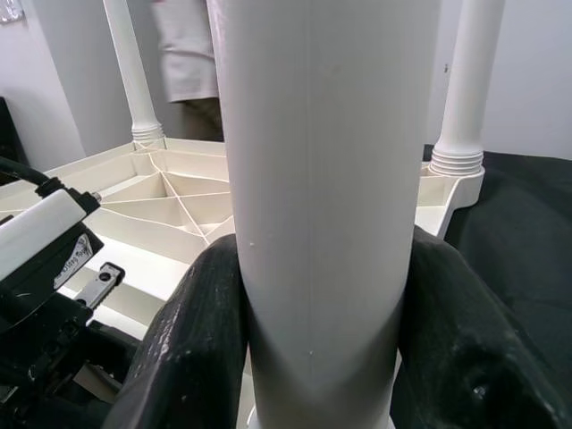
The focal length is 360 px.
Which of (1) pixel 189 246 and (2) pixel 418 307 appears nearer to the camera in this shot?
(2) pixel 418 307

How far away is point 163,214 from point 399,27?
13.53 inches

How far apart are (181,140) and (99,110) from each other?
0.44 m

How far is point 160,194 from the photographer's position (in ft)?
1.43

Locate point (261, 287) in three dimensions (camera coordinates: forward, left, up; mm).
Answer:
(66, 5, -14)

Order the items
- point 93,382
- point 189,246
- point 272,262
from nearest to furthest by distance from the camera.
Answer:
1. point 272,262
2. point 93,382
3. point 189,246

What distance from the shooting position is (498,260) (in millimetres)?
276

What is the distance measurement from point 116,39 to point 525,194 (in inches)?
22.60

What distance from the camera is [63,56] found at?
0.80m

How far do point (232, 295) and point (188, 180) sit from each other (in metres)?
0.36

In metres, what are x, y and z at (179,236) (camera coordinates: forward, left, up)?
(0.299, 0.089, -0.020)

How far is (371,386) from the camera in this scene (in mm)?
71

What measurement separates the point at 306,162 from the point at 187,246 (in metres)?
0.25

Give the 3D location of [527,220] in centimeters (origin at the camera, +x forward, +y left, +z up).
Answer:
(33.4, -22.7, -0.7)

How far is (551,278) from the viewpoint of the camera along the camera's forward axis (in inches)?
9.97

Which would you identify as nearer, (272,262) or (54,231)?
(272,262)

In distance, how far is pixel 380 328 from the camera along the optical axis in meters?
0.07

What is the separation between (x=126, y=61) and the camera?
0.53 metres

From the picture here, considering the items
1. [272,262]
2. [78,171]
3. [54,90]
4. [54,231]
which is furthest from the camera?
[54,90]

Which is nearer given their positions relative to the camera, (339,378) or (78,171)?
(339,378)

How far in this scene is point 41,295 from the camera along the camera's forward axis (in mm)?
124

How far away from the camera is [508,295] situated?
0.782ft
